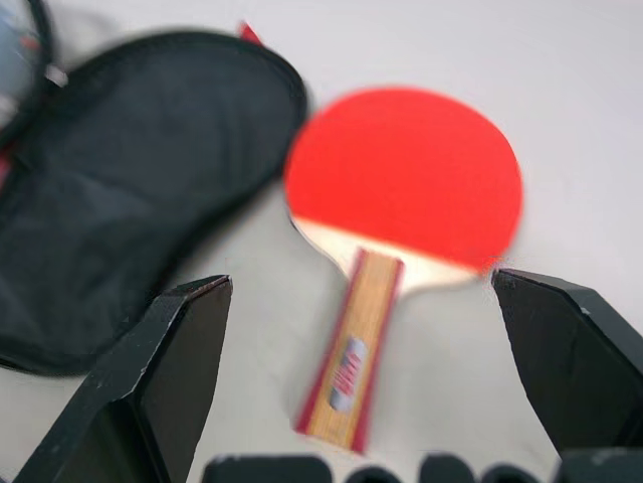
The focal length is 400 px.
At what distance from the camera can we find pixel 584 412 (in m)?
0.069

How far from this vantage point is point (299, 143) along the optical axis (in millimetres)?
256

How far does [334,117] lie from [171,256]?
14.1 centimetres

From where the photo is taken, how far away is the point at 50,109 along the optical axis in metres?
0.267

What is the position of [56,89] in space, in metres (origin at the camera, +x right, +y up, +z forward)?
(-0.182, 0.107, 0.274)

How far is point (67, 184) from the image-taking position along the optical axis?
240 millimetres

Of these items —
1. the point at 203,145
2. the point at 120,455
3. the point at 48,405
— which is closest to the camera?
the point at 120,455

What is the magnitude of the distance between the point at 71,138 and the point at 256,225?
0.457ft

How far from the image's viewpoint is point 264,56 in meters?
0.302

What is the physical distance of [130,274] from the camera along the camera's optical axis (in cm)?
21.3

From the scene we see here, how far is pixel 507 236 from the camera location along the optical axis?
22.5cm

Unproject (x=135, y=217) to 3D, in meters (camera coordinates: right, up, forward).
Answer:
(-0.105, 0.014, 0.230)

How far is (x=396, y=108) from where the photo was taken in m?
0.275

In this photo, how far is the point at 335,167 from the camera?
0.247 m

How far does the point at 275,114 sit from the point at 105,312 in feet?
0.543

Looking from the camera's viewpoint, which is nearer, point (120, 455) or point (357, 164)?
point (120, 455)

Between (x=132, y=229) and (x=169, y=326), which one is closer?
(x=169, y=326)

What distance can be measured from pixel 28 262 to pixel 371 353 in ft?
0.629

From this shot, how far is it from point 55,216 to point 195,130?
100 mm

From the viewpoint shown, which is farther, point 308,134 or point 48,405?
point 308,134

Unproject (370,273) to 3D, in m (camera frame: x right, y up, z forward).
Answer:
(0.028, -0.017, 0.208)

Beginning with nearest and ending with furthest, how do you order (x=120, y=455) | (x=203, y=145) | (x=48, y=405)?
1. (x=120, y=455)
2. (x=48, y=405)
3. (x=203, y=145)

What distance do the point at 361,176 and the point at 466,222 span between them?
68 millimetres
